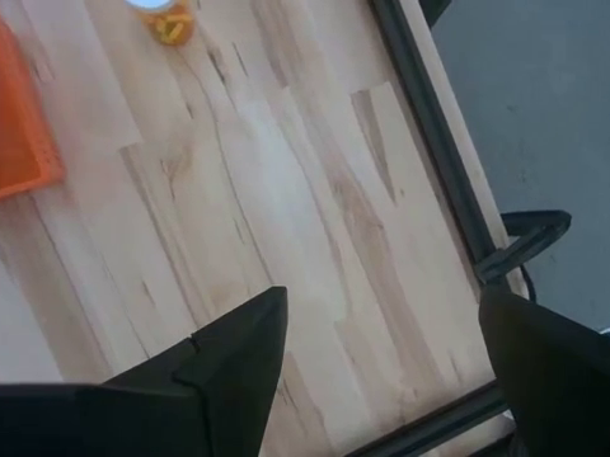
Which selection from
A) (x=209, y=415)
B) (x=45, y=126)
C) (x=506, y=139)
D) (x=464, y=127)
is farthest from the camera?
(x=506, y=139)

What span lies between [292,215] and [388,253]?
92 mm

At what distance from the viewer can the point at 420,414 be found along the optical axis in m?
0.368

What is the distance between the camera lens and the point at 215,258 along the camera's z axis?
36.0cm

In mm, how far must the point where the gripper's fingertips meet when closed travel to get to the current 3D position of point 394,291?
270

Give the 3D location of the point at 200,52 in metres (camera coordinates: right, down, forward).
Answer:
(-0.088, -0.149, 0.360)

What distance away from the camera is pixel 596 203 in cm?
122.7

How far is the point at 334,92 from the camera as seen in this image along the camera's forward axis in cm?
36.6

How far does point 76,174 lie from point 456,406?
383 millimetres

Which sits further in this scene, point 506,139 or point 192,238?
point 506,139

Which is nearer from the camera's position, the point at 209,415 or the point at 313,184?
the point at 209,415

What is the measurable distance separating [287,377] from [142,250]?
0.537ft

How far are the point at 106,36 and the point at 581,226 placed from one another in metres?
1.363

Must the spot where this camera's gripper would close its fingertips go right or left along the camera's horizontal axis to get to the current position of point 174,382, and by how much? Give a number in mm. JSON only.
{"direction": "left", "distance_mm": 40}

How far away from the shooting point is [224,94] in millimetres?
361

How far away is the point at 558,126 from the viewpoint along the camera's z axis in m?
1.225

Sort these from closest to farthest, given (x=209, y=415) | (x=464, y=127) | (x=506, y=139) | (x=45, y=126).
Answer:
(x=209, y=415) < (x=45, y=126) < (x=464, y=127) < (x=506, y=139)

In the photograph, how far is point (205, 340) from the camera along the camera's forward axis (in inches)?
2.96

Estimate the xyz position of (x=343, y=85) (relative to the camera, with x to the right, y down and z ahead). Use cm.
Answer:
(3.5, -12.7, 36.6)

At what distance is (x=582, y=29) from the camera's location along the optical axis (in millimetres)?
1233

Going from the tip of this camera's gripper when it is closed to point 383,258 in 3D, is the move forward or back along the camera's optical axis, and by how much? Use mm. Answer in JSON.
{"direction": "forward", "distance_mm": 260}

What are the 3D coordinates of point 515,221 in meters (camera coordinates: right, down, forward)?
(0.201, -0.007, 0.376)

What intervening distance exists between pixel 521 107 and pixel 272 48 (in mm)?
1128

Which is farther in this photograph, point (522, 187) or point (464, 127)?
point (522, 187)

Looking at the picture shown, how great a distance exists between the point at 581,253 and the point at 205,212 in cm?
129.4

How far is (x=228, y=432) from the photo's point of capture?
0.070 meters

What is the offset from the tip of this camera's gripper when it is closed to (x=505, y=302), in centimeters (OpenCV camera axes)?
(2.4, -0.3, -1.9)
